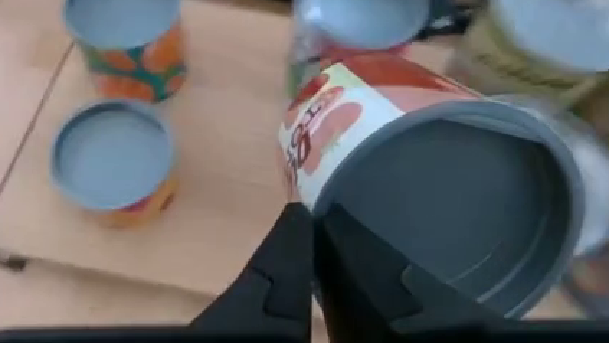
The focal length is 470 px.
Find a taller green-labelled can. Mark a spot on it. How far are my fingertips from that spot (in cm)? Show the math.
Where the fingertips would meet: pixel (320, 230), depth ~ 10.9 cm
Taller green-labelled can: pixel (556, 33), depth ~ 21.5 cm
Forward = object depth - fingertip depth = 21.5 - 10.9 = 10.6 cm
Right of the fingertips ~ 12.1 cm
Down from the fingertips ~ -7.3 cm
Distance = sqrt(forward**2 + right**2 + down**2) = sqrt(10.6**2 + 12.1**2 + (-7.3)**2) = 17.7 cm
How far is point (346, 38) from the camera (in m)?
0.23
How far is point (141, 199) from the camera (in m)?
0.23
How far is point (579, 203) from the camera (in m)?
0.10
